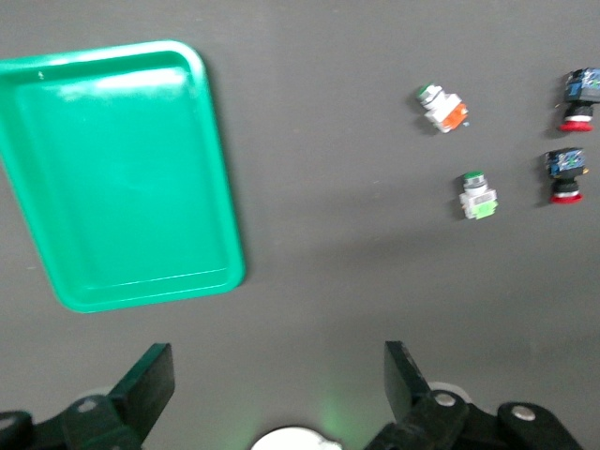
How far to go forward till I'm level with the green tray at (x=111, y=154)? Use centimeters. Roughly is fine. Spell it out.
Thirty-two centimetres.
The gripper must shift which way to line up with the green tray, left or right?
Left.
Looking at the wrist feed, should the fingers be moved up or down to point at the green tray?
Up.
